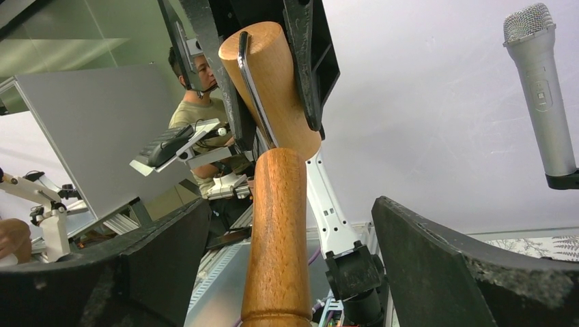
If a tape measure were stretched from the microphone near [529, 26] to the slimmer wooden handle near [276, 306], which way would it unroll in the image, left or right?
A: right
B: left
Answer: B
If the slimmer wooden handle near [276, 306] and the microphone near [529, 26] were swept rightward together in the camera's view, which of the microphone near [529, 26] or the slimmer wooden handle near [276, 306] would be at the back, liable to be bumped from behind?
A: the slimmer wooden handle
B: the microphone
Answer: A
If a portrait-mode effect kept the foreground crisp and blurred the background, which of the slimmer wooden handle near [276, 306] or the microphone near [529, 26] would end up sharper?
A: the slimmer wooden handle
B: the microphone
Answer: A
If pixel rows were numbered from the bottom of the photo upward, which of the slimmer wooden handle near [276, 306] or the microphone near [529, 26] would sit on a lower-numbered row?
A: the microphone
B: the slimmer wooden handle
Answer: B
